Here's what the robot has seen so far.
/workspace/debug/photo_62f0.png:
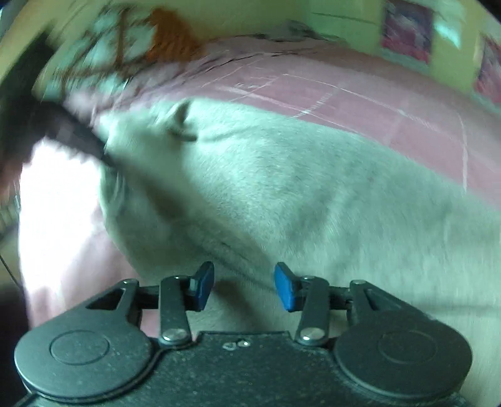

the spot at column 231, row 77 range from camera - 21.6 in
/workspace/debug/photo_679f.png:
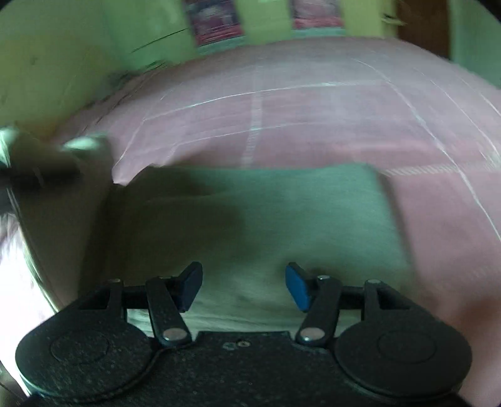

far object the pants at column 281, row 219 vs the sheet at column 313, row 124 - the sheet
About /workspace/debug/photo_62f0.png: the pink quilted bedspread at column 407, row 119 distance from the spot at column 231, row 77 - 17.9 in
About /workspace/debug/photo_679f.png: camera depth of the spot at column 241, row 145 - 13.4 in
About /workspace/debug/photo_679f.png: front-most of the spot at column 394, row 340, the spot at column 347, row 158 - the spot at column 394, row 340
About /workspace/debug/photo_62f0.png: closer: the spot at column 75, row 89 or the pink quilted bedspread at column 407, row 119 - the pink quilted bedspread at column 407, row 119
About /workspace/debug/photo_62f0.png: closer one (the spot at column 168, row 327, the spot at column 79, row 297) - the spot at column 168, row 327
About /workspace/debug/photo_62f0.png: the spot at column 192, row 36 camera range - 24.3 in
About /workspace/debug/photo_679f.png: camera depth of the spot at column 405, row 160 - 9.6 in
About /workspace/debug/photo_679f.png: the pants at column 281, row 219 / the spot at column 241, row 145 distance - 6.7 in
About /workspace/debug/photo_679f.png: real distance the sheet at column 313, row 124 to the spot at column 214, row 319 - 12.1 in
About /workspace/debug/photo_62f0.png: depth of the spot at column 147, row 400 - 1.3 in
